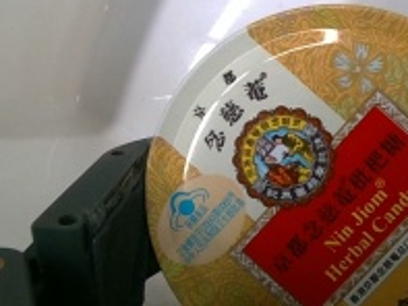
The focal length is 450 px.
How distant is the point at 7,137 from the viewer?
0.677ft

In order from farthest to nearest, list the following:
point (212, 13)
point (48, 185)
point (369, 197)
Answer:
point (48, 185) > point (212, 13) > point (369, 197)

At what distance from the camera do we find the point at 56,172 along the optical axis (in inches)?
8.00

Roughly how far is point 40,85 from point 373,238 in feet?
0.55

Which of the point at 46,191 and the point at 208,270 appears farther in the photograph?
the point at 46,191

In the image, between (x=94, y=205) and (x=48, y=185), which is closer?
(x=94, y=205)

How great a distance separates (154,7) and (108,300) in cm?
13.6

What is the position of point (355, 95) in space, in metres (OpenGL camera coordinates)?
(0.023, 0.009, -0.066)

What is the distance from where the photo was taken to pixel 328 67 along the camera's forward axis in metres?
0.07

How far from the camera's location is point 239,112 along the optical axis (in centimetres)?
7.1

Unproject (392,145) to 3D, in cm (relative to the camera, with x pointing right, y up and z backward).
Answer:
(2.9, 0.1, -6.6)

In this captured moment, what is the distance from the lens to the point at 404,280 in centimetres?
6.7

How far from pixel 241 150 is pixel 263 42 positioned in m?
0.02

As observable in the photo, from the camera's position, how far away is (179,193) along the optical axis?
7.5cm

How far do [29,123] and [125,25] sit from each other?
59 mm

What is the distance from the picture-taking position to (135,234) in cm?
8.2

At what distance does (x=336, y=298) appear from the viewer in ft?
0.23
